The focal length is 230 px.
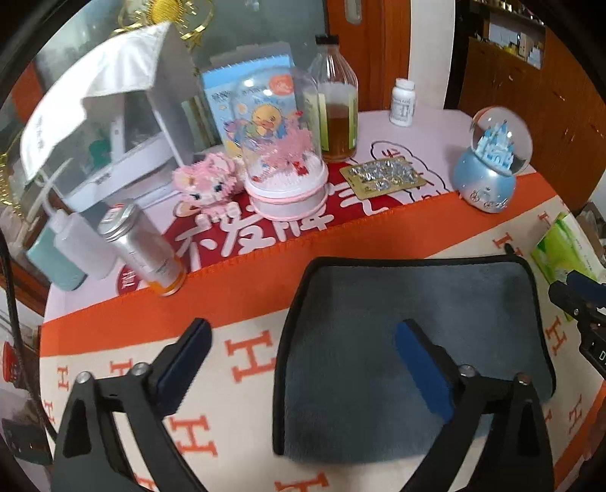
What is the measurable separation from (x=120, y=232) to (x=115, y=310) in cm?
15.2

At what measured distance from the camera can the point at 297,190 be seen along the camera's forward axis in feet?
0.872

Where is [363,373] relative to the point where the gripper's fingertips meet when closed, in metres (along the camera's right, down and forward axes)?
(0.054, 0.069, 0.054)

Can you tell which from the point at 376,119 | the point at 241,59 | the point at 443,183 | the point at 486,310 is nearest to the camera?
the point at 486,310

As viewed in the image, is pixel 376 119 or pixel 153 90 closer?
pixel 153 90

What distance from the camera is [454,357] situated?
0.583 ft

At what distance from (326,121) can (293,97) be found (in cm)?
10.9

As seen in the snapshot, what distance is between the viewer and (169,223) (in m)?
0.319

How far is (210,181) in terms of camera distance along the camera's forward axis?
0.861 feet

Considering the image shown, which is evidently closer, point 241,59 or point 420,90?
point 241,59

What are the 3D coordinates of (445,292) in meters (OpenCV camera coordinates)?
(0.153, 0.039, 0.215)

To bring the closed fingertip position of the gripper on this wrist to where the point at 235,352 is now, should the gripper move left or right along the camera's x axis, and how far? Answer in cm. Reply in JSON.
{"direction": "left", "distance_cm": 6.5}

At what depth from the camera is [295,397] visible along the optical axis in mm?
180

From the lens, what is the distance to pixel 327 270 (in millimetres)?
246

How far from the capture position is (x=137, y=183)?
297 mm

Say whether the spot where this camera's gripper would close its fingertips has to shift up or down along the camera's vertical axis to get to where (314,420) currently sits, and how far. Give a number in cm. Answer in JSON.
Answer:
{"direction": "down", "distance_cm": 10.7}

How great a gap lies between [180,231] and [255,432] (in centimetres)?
27.5

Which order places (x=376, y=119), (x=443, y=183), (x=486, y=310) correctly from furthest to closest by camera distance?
1. (x=376, y=119)
2. (x=443, y=183)
3. (x=486, y=310)

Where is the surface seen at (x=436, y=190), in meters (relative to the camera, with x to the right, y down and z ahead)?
(0.204, -0.099, 0.305)

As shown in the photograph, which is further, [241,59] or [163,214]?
[163,214]

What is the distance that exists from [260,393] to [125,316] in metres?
0.207

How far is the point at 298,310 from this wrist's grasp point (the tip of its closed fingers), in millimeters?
98

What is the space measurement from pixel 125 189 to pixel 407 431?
19.20 inches

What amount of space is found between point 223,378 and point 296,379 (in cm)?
7.2

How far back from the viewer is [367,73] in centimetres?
41.7

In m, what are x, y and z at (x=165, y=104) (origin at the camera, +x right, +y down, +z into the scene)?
(-0.200, -0.220, 0.245)

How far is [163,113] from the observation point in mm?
243
